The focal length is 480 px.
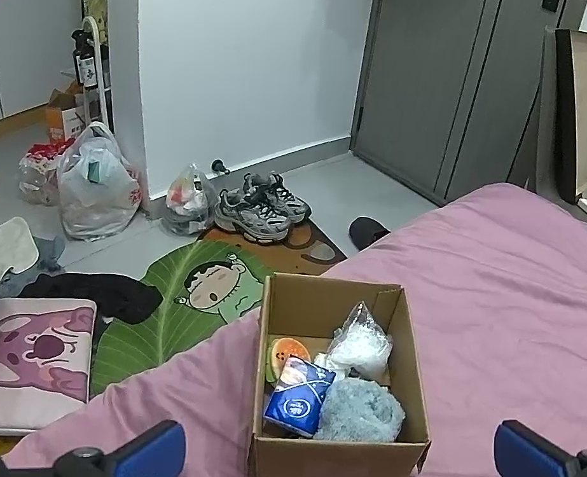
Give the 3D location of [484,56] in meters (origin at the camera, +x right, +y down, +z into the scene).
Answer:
(0.584, -0.603, 1.349)

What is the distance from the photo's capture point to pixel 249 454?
38.2cm

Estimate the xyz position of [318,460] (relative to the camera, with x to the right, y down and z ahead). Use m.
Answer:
(0.019, 0.186, 0.368)

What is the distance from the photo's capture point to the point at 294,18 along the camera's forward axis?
1448 millimetres

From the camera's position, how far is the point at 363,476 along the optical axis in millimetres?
383

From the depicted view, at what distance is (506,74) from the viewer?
1.314 m

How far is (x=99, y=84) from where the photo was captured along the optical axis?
1.404 meters

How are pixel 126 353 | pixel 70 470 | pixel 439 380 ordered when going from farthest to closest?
pixel 126 353, pixel 439 380, pixel 70 470

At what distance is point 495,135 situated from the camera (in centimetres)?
142.2

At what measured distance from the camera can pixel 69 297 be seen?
107.5 centimetres

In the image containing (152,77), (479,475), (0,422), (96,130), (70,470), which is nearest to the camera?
(70,470)

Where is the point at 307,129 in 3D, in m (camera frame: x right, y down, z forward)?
(0.047, -0.414, 1.764)

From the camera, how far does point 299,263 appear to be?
53.33 inches

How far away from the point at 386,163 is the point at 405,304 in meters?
1.425

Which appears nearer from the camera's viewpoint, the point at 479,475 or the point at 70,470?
the point at 70,470

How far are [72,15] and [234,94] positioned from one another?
1179 millimetres

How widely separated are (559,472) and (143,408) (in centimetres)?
44.0

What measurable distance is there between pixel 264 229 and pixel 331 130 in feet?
2.123

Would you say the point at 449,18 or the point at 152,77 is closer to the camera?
the point at 152,77

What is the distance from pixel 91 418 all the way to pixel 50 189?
1226 millimetres

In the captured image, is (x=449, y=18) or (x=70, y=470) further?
(x=449, y=18)

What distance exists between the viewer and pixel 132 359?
40.57 inches

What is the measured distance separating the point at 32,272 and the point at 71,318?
0.329 meters
